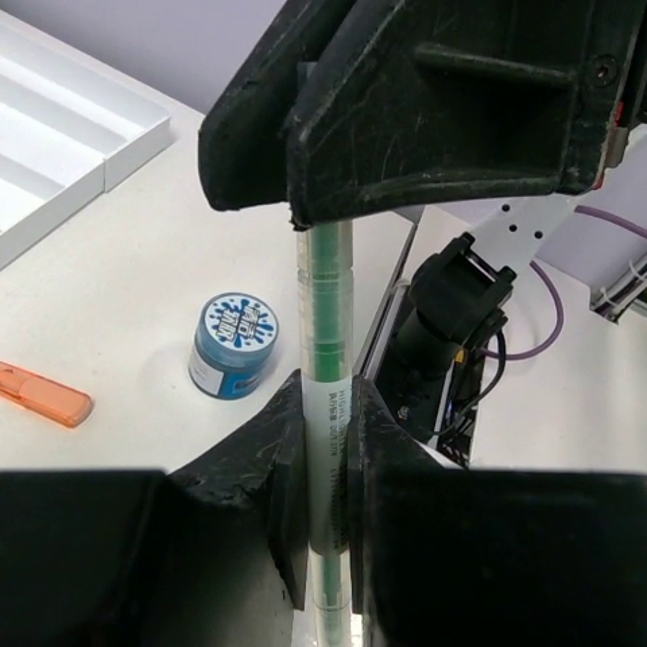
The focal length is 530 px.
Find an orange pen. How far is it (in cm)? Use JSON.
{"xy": [65, 405], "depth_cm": 39.1}
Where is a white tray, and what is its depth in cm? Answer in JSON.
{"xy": [28, 134], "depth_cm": 56.8}
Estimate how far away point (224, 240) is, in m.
0.58
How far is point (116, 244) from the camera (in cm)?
52.0
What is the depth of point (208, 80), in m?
0.73
